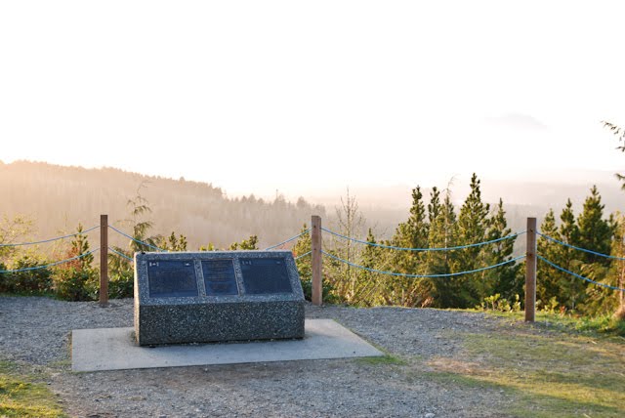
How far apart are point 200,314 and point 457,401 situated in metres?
3.49

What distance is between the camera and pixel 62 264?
16.3 meters

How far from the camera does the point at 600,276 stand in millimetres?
17797

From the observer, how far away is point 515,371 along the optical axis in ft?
24.3

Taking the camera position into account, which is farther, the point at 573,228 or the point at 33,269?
the point at 573,228

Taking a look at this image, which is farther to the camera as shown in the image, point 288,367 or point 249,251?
point 249,251

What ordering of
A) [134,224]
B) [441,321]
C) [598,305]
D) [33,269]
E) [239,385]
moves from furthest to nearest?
[598,305] → [134,224] → [33,269] → [441,321] → [239,385]

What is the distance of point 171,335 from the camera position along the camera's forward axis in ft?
27.0

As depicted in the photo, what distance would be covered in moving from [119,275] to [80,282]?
0.74m

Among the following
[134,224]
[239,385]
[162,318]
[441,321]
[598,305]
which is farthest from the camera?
[598,305]

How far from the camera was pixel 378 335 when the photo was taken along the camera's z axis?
916 centimetres

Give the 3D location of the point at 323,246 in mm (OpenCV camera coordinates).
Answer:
(282, 945, 16578)

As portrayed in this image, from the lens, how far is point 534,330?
9.73m

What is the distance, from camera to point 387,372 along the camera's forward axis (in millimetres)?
7234

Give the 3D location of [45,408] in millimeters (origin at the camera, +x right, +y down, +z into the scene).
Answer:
(-2341, 1751, 5781)

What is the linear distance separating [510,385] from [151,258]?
4640 millimetres

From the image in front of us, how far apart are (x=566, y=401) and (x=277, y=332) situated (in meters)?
3.67

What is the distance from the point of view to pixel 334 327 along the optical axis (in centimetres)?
948

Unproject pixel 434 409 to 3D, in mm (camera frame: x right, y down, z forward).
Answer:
(1102, 1820, 5980)

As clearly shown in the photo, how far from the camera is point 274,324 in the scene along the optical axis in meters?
8.52

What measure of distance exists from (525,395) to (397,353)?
1.98m

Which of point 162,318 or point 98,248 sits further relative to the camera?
point 98,248

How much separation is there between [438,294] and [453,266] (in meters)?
1.51
